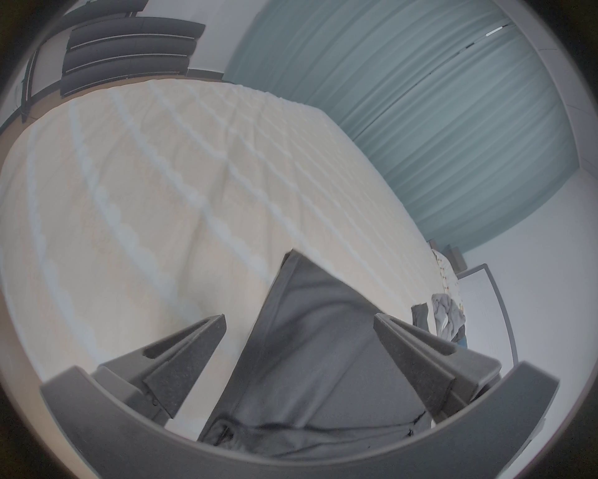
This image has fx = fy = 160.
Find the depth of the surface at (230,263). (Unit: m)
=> Roughly 0.150 m from the viewpoint.
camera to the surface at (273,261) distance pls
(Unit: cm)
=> 18.2 cm, roughly.
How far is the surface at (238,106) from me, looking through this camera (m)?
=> 0.299 m from the camera.
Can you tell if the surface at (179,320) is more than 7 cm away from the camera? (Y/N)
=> Y
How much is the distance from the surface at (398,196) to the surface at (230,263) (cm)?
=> About 160.9 cm.
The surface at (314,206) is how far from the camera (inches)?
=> The depth is 11.2 in.
